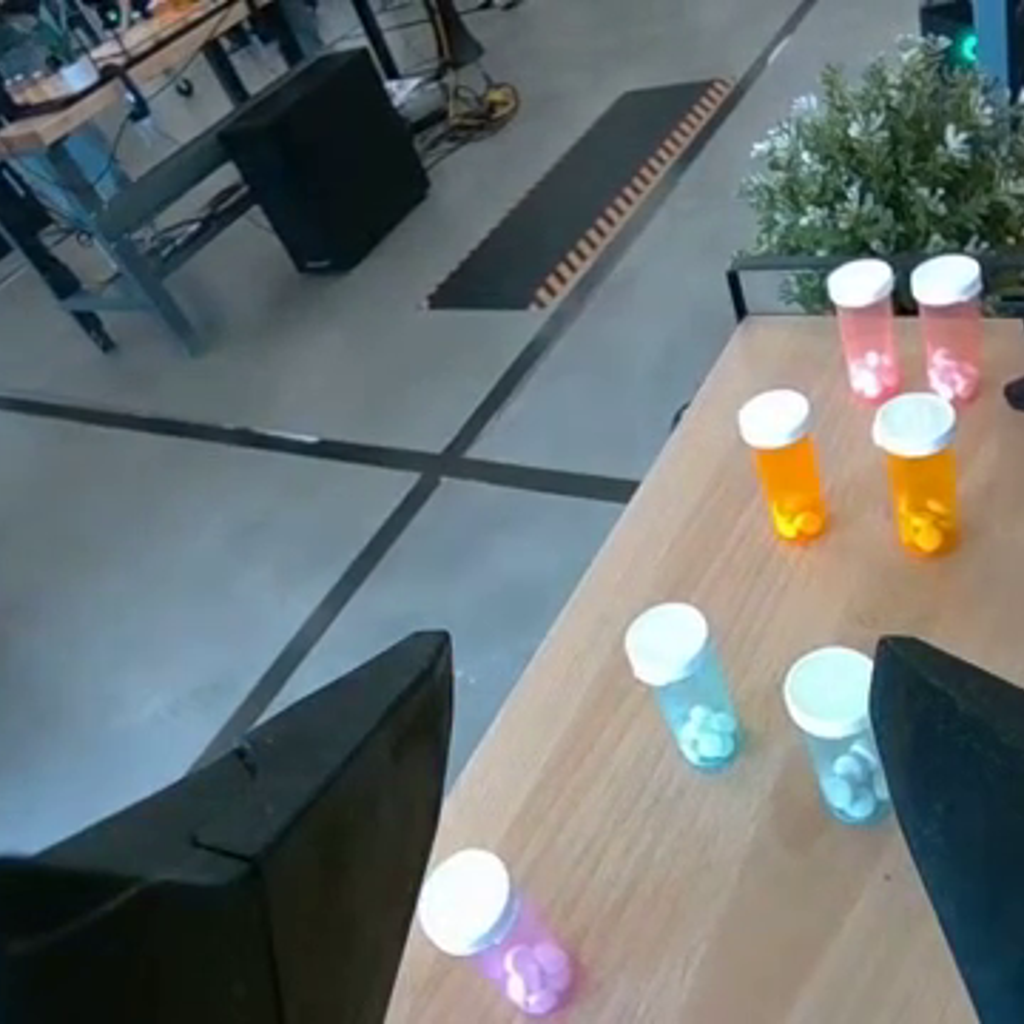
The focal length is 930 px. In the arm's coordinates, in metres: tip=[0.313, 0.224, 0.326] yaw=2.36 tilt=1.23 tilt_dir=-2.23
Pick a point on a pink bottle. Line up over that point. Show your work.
Pink bottle: at (493, 925)
Where the gripper would land: below the picture
Offset right in the picture: about -0.085 m
Offset up in the picture: about 0.041 m
Picture right, in the arm's axes = (cos(yaw), sin(yaw)) = (cos(2.36), sin(2.36)) = (-0.710, 0.704)
Picture up, in the arm's axes = (-sin(yaw), cos(yaw)) = (-0.704, -0.710)
Move = offset right * picture right + offset up * picture up = -0.085 * (-0.710, 0.704) + 0.041 * (-0.704, -0.710) = (0.031, -0.089) m
New position = tip + move = (0.313, 0.224) + (0.031, -0.089) = (0.344, 0.135) m
Distance to move = sqrt(0.031^2 + (-0.089)^2) = 0.094 m
Lined up before the move (within 0.02 m)? 0.094 >= 0.02, so no
